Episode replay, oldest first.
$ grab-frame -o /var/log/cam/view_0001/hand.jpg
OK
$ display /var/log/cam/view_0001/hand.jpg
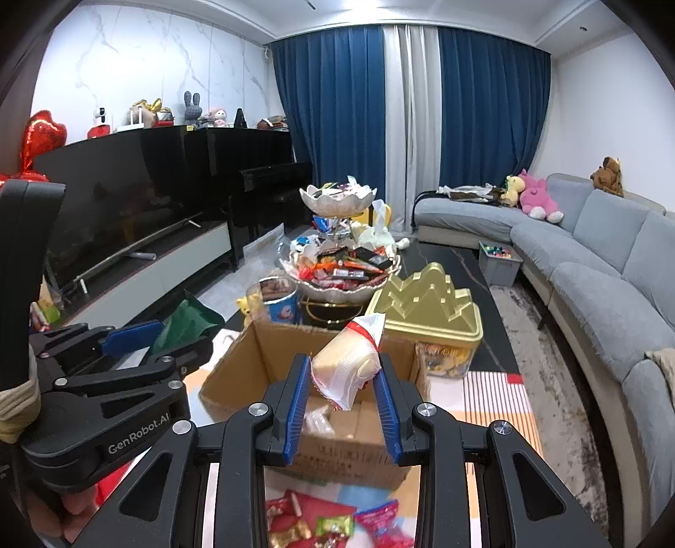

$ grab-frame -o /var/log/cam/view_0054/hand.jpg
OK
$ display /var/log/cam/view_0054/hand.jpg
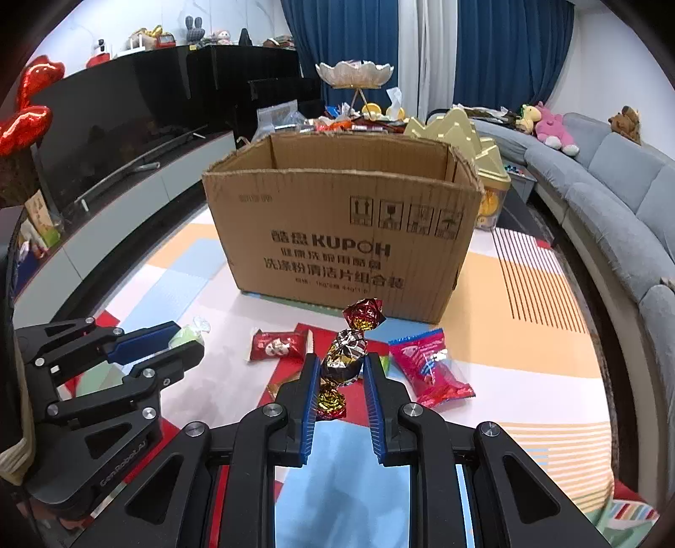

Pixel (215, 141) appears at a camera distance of 128.5 cm.
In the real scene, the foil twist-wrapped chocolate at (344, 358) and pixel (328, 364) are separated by 0.8 cm, point to point.
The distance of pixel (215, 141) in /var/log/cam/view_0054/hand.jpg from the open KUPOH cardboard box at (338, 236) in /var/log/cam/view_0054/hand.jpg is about 159.8 cm.
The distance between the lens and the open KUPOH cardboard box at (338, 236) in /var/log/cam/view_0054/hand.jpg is 20.3 cm.
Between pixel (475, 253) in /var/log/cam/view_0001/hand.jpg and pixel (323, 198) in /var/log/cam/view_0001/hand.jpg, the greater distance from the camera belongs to pixel (475, 253) in /var/log/cam/view_0001/hand.jpg.
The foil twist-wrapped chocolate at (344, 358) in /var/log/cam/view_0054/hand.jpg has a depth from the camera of 11.1 cm.
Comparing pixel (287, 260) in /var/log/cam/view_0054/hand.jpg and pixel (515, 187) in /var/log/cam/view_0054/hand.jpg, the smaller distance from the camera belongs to pixel (287, 260) in /var/log/cam/view_0054/hand.jpg.
